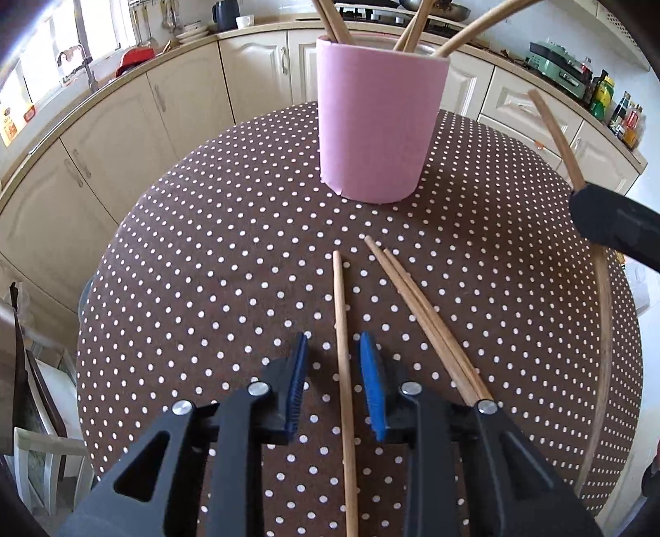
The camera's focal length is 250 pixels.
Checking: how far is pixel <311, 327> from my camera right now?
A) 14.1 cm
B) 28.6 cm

A

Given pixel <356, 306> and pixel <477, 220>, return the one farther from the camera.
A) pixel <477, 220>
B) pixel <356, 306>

A

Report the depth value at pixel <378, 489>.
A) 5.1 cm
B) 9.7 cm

B

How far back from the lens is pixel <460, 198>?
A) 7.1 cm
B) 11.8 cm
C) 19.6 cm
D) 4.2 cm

C

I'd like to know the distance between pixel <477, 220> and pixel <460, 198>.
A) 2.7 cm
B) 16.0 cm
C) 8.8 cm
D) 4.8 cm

A

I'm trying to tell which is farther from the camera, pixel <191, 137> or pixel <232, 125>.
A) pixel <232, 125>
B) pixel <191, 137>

A

